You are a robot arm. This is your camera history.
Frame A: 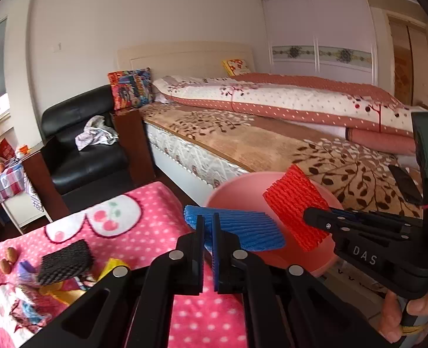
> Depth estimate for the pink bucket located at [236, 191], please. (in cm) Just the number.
32.5
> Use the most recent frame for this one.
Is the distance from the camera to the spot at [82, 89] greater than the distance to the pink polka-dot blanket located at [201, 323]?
Yes.
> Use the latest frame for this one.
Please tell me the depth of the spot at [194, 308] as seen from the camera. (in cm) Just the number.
16.4
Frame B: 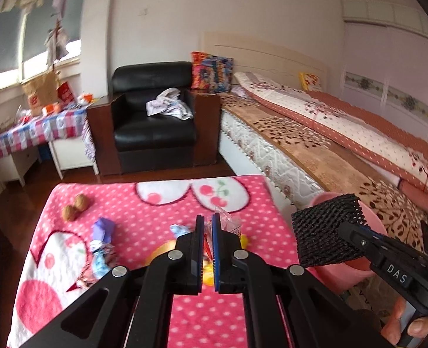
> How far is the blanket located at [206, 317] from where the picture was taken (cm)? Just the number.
17.7
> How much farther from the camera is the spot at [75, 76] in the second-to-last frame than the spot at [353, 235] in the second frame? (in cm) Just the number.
97.7
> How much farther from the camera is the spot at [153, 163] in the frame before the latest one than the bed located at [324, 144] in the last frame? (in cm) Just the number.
63.7
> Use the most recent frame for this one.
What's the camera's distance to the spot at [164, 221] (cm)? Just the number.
31.0
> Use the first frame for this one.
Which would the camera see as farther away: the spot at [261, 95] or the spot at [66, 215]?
spot at [66, 215]
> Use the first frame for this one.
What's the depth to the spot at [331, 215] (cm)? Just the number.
13.0
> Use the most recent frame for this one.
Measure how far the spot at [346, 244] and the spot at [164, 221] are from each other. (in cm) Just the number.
28.3
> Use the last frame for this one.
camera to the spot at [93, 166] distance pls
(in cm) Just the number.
114.7
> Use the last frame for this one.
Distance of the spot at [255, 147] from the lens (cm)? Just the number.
88.1
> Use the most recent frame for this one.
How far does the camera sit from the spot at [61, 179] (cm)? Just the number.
109.5
